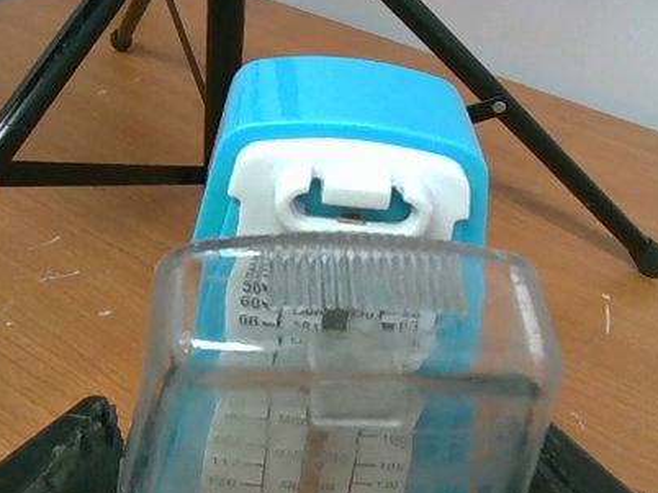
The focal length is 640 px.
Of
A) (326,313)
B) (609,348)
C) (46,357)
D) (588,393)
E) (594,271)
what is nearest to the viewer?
(326,313)

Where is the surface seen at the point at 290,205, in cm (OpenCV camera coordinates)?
(-0.5, -0.5, 8.0)

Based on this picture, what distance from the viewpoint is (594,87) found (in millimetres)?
577

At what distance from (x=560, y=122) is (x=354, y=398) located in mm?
536

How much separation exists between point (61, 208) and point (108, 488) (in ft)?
1.11

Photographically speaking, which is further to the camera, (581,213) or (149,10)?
(149,10)

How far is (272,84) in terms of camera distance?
9.1cm

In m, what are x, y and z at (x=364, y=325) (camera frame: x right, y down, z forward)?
(0.004, 0.008, 0.068)

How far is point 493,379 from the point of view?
0.222 ft

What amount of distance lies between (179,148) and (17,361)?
202 millimetres

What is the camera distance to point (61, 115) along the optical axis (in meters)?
0.46

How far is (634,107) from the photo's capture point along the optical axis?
0.57 metres

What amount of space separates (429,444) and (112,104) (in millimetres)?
468

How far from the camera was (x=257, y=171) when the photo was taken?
3.25 inches

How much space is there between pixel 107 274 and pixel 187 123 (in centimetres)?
17.2

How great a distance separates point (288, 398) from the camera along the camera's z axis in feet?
0.22

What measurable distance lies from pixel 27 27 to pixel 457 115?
1.973 ft

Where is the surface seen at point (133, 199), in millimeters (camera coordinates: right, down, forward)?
(-122, -30, 394)

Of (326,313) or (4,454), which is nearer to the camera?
(326,313)

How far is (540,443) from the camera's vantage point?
0.07 m

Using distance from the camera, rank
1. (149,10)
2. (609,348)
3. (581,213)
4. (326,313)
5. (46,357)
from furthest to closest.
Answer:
(149,10)
(581,213)
(609,348)
(46,357)
(326,313)

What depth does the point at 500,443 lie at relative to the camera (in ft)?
0.23
